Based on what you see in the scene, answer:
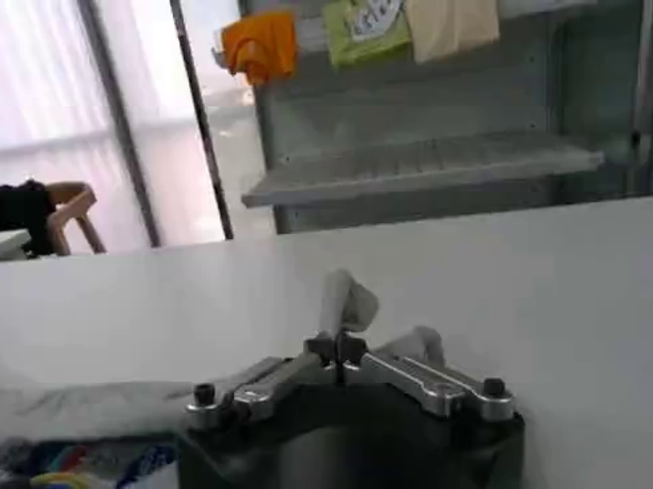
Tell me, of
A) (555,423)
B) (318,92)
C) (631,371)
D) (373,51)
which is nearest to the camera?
(555,423)

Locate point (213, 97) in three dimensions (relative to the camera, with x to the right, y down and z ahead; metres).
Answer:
(-0.440, -0.569, 1.715)

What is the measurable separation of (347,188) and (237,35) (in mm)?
457

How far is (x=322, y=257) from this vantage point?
1.775 ft

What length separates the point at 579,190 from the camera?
1266 mm

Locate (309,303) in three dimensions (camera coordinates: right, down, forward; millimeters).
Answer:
(-17, 58, 433)

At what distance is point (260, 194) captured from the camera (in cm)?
120.2

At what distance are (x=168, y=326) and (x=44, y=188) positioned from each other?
1.772 m

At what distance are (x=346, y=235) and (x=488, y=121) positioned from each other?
1007 millimetres

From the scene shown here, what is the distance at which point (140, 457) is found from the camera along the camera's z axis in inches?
10.57

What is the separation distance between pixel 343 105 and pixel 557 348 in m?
1.259

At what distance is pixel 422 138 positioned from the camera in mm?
1453

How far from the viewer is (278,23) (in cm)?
105.5

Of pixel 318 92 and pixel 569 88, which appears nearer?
pixel 569 88

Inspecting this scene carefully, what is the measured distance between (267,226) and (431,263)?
1378mm

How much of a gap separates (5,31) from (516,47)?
77.79 inches

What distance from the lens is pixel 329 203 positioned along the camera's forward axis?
1.537m

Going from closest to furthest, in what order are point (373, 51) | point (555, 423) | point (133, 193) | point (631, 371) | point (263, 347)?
point (555, 423) < point (631, 371) < point (263, 347) < point (373, 51) < point (133, 193)

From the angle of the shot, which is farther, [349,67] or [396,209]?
[396,209]

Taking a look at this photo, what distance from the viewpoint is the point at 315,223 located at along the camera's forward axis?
1574 millimetres

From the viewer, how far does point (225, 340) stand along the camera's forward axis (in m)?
0.392

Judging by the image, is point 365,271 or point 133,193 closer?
point 365,271

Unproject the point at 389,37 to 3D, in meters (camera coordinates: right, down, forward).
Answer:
(0.142, -0.470, 1.010)
